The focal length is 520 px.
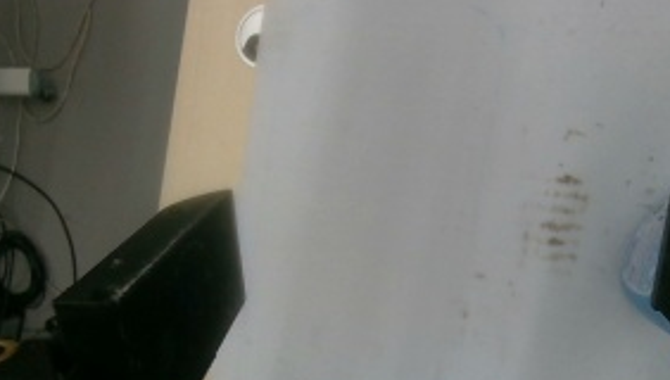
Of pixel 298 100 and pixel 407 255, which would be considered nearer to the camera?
pixel 407 255

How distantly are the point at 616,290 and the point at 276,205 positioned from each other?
0.887 feet

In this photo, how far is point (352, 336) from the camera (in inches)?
16.25

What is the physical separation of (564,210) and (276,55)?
26.1 cm

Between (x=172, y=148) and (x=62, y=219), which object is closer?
(x=172, y=148)

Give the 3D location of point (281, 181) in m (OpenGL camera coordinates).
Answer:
(-0.043, 0.007, -0.438)

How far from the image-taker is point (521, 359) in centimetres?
36.2

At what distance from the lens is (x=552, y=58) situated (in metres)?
0.356

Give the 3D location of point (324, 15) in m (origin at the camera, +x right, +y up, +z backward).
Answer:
(-0.007, 0.141, -0.424)

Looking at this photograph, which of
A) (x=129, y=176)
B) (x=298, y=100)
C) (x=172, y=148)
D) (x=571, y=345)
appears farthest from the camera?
(x=129, y=176)

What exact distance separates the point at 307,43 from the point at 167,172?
0.614 ft

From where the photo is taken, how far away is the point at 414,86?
0.395 metres

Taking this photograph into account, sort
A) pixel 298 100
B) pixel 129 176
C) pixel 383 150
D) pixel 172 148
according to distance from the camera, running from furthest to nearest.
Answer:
pixel 129 176 → pixel 172 148 → pixel 298 100 → pixel 383 150

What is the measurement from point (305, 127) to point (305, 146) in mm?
16

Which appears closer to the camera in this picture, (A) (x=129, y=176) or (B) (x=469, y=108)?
(B) (x=469, y=108)

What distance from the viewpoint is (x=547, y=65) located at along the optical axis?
0.357 meters

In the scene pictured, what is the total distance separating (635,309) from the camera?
0.333m

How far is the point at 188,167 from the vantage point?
49.9cm

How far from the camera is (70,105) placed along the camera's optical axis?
4.678 feet

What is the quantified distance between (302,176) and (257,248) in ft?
0.240

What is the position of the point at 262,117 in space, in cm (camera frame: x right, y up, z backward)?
(-5.9, 6.1, -44.5)

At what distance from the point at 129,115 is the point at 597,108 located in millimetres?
1228

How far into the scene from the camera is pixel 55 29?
1.449m
